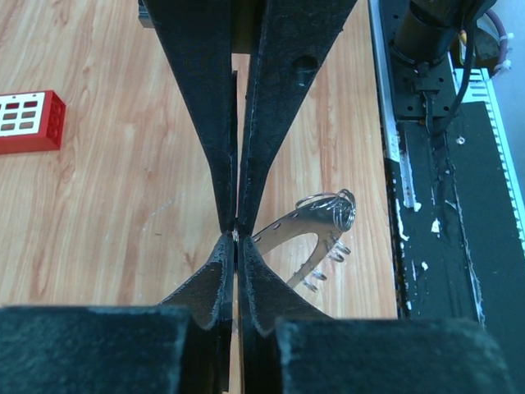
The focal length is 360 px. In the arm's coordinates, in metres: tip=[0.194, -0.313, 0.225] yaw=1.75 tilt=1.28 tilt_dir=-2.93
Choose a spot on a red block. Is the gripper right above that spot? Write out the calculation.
Red block: at (17, 121)
Spot straight below the gripper: (259, 301)
Error right in the picture ≈ -0.269 m
Error up in the picture ≈ 0.193 m
Picture right, in the arm's axes = (cos(yaw), sin(yaw)) = (cos(1.75), sin(1.75)) = (-0.178, 0.984)
Picture up, in the arm's axes = (-sin(yaw), cos(yaw)) = (-0.984, -0.178)
Move = error right × picture right + error up × picture up = -0.269 × (-0.178, 0.984) + 0.193 × (-0.984, -0.178) = (-0.142, -0.299) m
Target = tip + move = (0.194, -0.313) + (-0.142, -0.299) = (0.052, -0.612) m
Length of the move = √((-0.142)² + (-0.299)²) = 0.331 m
Lined up (within 0.02 m)? 0.331 ≥ 0.02, so no
